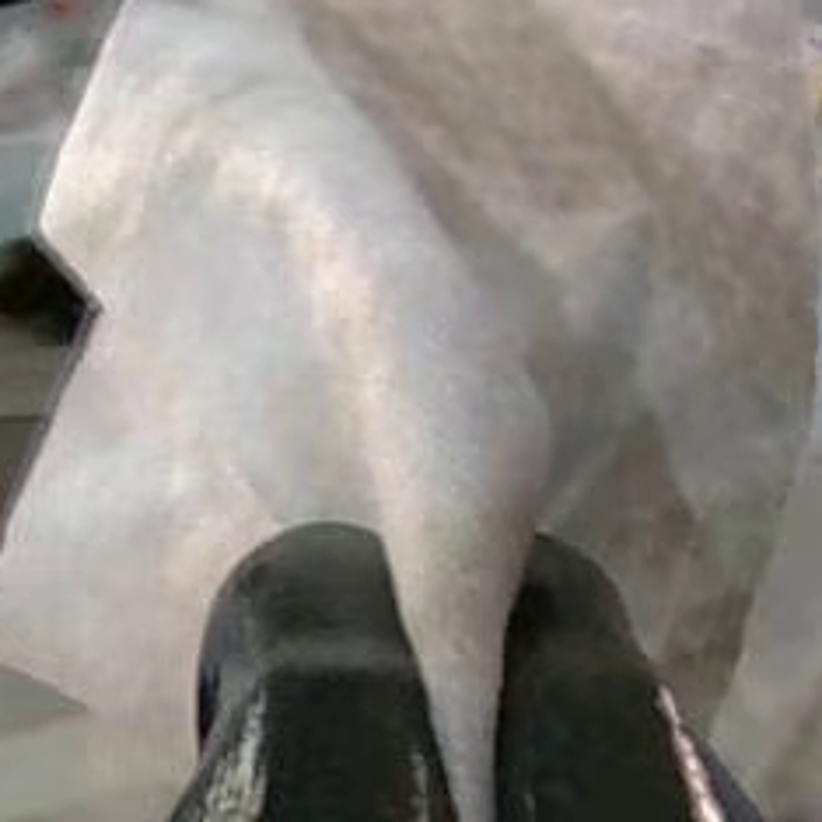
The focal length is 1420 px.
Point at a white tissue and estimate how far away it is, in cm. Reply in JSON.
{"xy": [477, 180], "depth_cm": 11.6}
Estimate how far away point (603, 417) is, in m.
0.114
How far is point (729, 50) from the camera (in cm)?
11.8
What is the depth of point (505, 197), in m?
0.116
